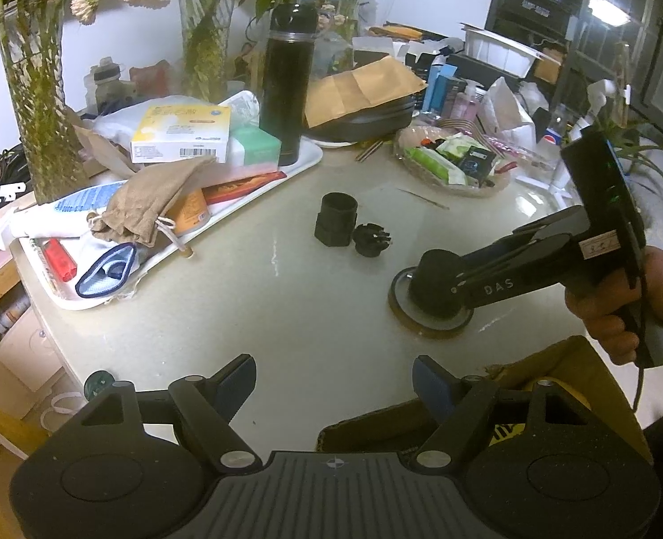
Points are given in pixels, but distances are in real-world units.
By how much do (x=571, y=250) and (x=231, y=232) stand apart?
12.69 inches

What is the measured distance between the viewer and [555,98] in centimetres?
99.6

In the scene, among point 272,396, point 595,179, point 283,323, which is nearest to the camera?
point 595,179

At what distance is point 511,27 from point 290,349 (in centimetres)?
155.2

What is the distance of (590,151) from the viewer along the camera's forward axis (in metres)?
0.14

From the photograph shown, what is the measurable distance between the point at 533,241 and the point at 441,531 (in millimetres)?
227

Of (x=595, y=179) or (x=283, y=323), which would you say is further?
(x=283, y=323)

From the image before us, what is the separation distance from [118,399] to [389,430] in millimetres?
155

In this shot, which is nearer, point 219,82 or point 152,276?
point 152,276

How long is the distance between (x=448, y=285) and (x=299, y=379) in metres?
0.15

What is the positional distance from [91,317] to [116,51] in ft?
2.53

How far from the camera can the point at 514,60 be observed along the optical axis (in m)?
0.68

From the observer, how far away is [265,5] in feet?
1.64

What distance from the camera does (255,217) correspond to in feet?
1.25

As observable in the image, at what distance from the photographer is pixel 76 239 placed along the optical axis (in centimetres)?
30.3

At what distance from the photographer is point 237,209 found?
1.176 feet

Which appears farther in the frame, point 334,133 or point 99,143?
point 334,133

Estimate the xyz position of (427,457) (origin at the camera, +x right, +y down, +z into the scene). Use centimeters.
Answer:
(1.9, 3.7, 5.7)

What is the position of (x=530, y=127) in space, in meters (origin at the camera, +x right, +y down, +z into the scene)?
(0.456, -0.333, 0.615)

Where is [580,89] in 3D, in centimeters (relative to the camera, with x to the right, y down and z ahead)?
(130.5, -97.4, 118.1)

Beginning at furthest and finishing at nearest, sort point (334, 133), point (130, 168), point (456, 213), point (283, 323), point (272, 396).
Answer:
point (334, 133), point (456, 213), point (130, 168), point (283, 323), point (272, 396)

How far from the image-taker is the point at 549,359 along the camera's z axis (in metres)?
0.21

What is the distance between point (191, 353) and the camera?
247mm
